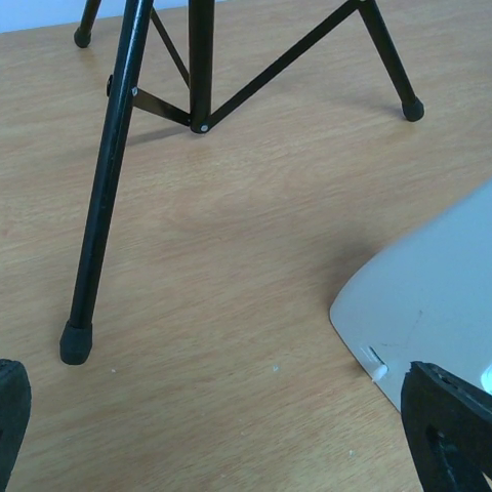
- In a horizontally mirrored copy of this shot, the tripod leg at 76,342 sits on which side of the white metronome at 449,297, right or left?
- Right.
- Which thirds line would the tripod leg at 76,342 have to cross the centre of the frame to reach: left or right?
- Right.
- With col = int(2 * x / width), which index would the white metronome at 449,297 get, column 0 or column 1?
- Column 1.
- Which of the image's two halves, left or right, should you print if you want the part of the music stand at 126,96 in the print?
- Left.
